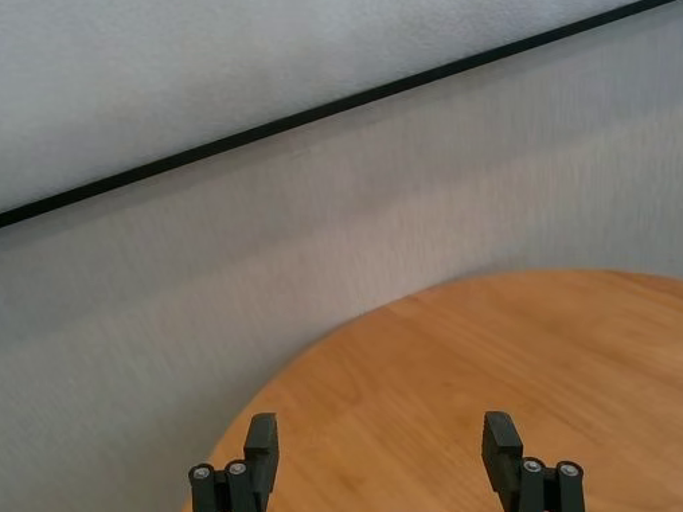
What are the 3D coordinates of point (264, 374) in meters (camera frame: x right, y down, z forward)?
(-0.090, 0.139, 0.614)

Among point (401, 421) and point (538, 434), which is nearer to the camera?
point (538, 434)

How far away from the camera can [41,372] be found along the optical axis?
0.529m

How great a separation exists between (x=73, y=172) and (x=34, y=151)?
0.104 feet

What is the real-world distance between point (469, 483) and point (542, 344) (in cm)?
16.8

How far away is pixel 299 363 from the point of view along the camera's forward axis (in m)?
0.571

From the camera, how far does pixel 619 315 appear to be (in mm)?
512

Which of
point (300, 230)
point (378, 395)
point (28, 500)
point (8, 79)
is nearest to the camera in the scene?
point (8, 79)

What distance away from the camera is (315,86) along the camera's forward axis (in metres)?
0.476

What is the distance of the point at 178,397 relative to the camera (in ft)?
1.939

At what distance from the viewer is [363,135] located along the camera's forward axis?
52.9cm

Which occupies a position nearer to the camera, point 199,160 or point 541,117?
point 199,160

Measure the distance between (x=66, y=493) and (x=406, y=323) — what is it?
44.1 centimetres

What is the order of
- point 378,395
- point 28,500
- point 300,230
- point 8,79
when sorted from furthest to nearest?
point 28,500 > point 300,230 > point 378,395 > point 8,79

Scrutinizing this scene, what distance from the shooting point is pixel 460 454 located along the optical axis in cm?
42.1

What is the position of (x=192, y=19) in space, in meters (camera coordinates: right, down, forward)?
(-0.118, -0.187, 0.426)

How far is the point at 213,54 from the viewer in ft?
1.444

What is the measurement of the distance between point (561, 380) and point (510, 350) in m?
0.061

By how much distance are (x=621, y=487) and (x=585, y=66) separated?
0.429 m

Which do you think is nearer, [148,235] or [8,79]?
[8,79]

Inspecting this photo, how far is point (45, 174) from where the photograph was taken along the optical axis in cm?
43.7

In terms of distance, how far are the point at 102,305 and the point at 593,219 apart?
586 millimetres

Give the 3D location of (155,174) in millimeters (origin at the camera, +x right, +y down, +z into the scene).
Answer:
(-160, -70, 457)
